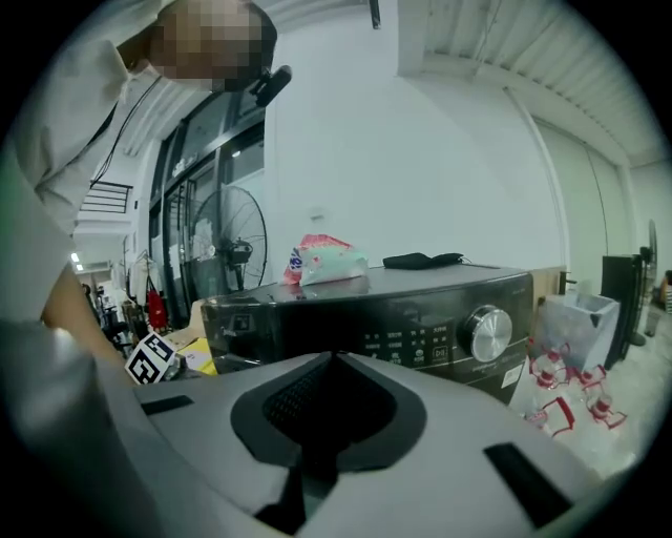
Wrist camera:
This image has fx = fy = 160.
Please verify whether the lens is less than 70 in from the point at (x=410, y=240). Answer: yes
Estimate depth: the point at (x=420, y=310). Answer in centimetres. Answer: 16 cm
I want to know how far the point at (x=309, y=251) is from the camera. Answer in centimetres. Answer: 34 cm
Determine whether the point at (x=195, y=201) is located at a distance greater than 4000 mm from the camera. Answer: no
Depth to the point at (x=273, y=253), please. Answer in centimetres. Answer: 108 cm
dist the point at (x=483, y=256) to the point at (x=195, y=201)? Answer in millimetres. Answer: 3153 mm
